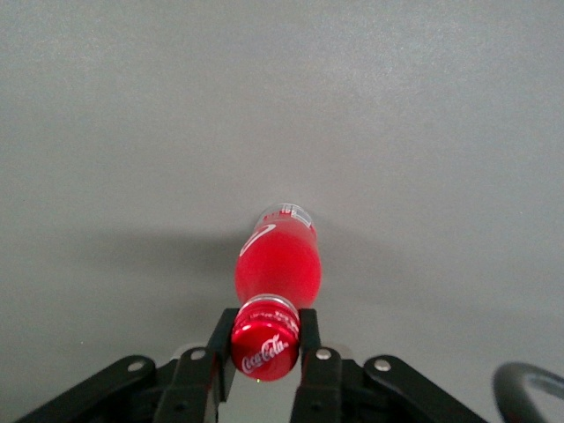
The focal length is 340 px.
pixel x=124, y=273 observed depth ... 31.5 cm
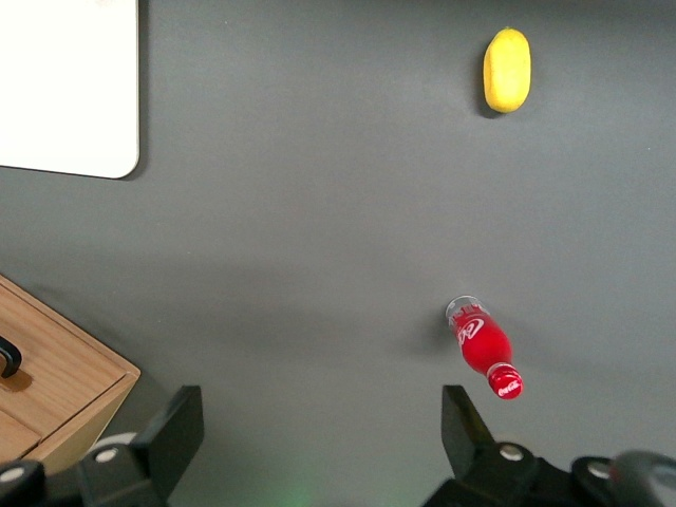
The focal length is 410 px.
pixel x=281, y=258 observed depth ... 53.9 cm
